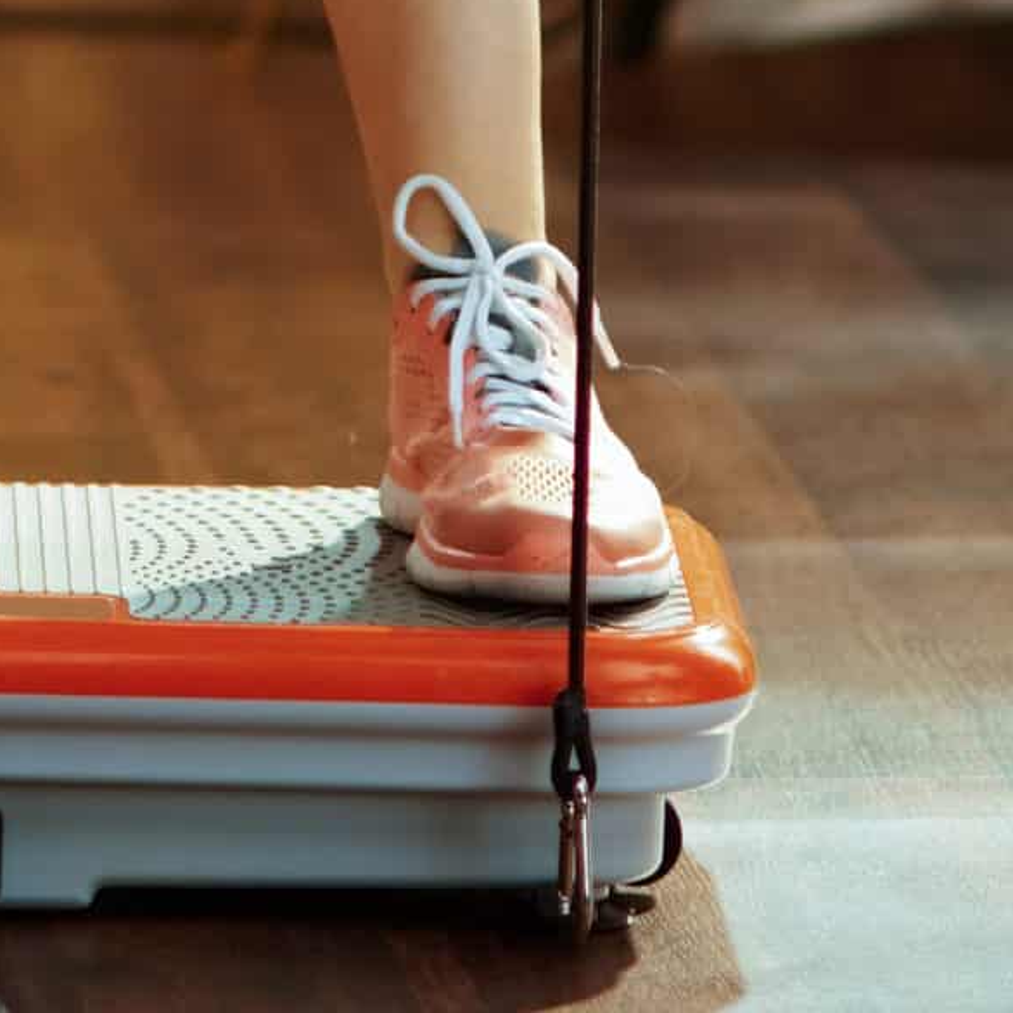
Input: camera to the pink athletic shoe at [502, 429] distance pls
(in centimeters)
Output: About 175.7 cm
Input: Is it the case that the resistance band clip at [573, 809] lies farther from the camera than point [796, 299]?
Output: No
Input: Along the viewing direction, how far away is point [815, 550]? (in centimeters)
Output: About 209.2 cm
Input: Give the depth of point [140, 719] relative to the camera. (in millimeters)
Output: About 1679 mm
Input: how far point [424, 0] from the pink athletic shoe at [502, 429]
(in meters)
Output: About 0.144 m
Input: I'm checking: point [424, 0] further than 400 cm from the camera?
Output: No
